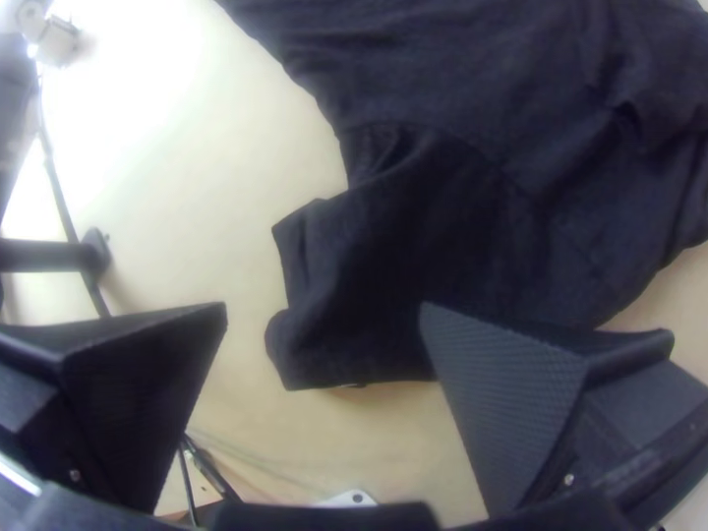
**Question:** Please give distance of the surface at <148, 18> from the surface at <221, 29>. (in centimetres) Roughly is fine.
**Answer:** 13

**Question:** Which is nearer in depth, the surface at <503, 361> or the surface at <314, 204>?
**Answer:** surface at <503, 361>

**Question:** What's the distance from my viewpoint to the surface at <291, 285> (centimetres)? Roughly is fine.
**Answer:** 21

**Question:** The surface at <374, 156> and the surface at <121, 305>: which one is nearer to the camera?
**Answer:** surface at <374, 156>

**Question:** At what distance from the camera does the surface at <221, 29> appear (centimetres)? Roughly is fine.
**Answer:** 22

